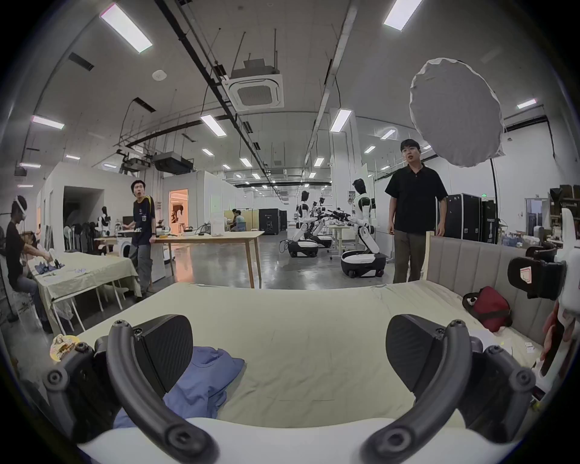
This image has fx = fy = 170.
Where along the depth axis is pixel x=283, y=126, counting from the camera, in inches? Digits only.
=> 256.5
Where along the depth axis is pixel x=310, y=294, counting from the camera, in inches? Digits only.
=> 41.0
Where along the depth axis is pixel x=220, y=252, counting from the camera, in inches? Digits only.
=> 191.1
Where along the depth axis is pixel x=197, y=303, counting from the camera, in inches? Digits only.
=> 34.4
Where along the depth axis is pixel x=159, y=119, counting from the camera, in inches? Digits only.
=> 156.2
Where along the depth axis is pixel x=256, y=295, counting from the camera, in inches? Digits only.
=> 40.7
